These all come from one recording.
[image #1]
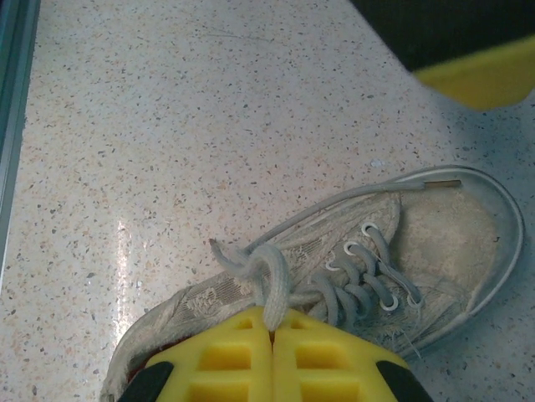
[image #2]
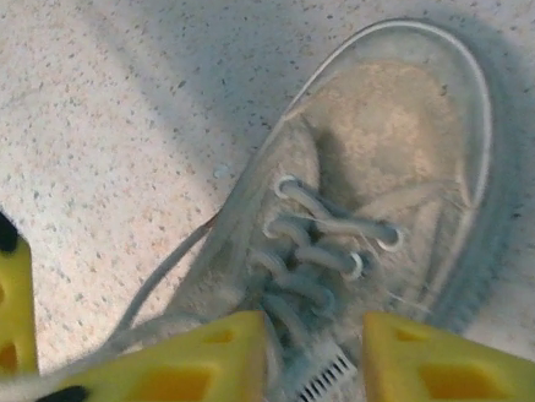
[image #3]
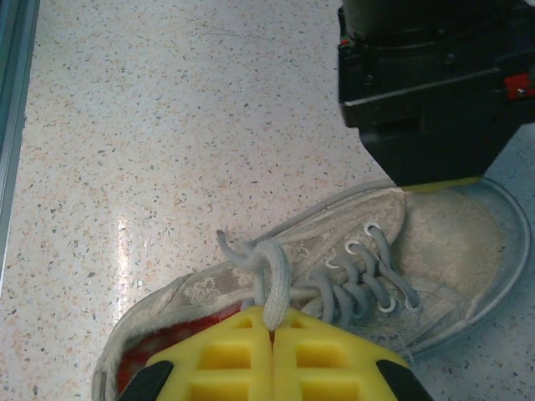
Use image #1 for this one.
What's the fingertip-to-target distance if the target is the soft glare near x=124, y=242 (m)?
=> 0.177
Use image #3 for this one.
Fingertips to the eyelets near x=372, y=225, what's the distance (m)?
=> 0.107
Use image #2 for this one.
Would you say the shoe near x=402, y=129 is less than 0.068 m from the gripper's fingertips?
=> No
